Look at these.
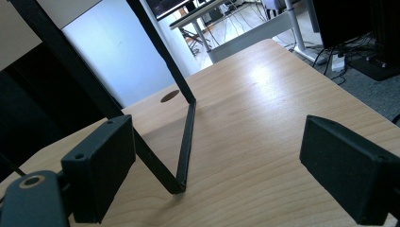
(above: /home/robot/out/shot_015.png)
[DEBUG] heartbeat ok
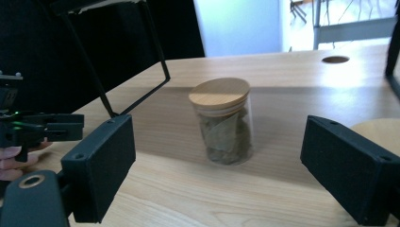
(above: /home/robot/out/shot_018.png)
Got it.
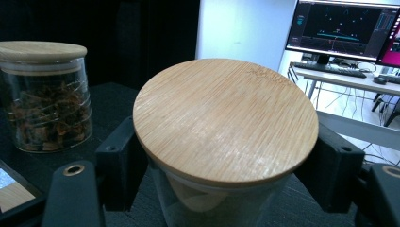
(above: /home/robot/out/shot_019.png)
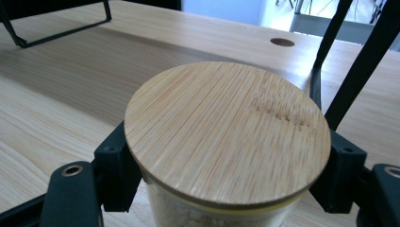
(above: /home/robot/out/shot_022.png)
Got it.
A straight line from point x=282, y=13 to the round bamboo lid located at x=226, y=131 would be 148.8 in long.
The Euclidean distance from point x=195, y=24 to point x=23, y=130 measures 15.9 in.
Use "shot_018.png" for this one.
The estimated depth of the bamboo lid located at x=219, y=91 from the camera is 8.8 in.
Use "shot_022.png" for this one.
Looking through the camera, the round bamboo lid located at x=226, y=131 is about 2.1 in away.
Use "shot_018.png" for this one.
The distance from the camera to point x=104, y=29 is 53.0 in.
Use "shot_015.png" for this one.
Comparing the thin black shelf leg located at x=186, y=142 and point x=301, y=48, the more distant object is point x=301, y=48.
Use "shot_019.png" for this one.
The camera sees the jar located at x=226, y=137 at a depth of 2.3 in.
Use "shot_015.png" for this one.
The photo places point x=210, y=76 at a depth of 17.7 in.
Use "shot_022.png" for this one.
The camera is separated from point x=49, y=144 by 7.3 in.
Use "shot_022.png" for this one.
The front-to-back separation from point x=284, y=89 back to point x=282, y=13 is 124.5 in.
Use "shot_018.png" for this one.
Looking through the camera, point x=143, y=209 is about 8.4 in away.
